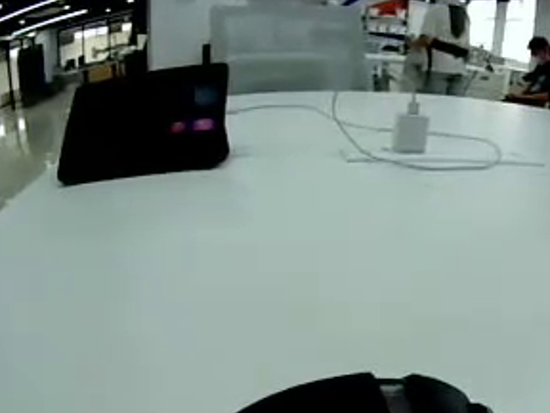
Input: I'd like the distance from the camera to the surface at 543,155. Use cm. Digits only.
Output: 57
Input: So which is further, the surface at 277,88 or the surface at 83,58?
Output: surface at 83,58
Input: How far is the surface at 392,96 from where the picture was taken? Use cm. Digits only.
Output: 104
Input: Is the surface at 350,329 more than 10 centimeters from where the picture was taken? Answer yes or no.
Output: yes
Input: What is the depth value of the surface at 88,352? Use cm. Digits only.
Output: 22
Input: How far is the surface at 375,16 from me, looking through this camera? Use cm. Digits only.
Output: 556
